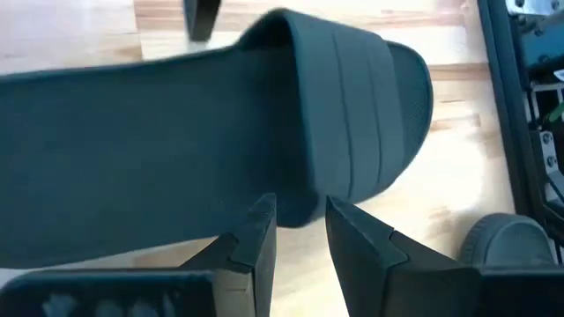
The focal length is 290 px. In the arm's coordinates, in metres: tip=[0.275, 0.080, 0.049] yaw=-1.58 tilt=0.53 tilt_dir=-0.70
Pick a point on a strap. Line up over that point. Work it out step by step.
Strap: pixel (353, 114)
Where the gripper would land: (261, 192)
Offset right in the picture ≈ 0.034 m
Offset up in the picture ≈ 0.040 m
Picture right, in the arm's axes = (cos(yaw), sin(yaw)) = (cos(-1.58), sin(-1.58)) = (-0.009, -1.000)
Picture up, in the arm's axes = (-sin(yaw), cos(yaw)) = (1.000, -0.009)
Move = offset right · picture right + offset up · picture up = 0.034 · (-0.009, -1.000) + 0.040 · (1.000, -0.009) = (0.040, -0.034) m
Target = tip + move = (0.275, 0.080) + (0.040, -0.034) = (0.315, 0.046) m
Distance to move = √(0.040² + (-0.034)²) = 0.052 m
Already lined up (within 0.02 m)? 0.052 ≥ 0.02, so no
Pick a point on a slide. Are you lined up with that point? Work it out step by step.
Slide: pixel (176, 132)
Where the gripper would land: (261, 192)
Offset right in the picture ≈ -0.048 m
Offset up in the picture ≈ 0.034 m
Picture right, in the arm's axes = (cos(yaw), sin(yaw)) = (cos(-1.58), sin(-1.58)) = (-0.009, -1.000)
Picture up, in the arm's axes = (-sin(yaw), cos(yaw)) = (1.000, -0.009)
Move = offset right · picture right + offset up · picture up = -0.048 · (-0.009, -1.000) + 0.034 · (1.000, -0.009) = (0.034, 0.048) m
Target = tip + move = (0.275, 0.080) + (0.034, 0.048) = (0.309, 0.128) m
Distance to move = √(0.034² + 0.048²) = 0.059 m
Lined up (within 0.02 m)? 0.059 ≥ 0.02, so no
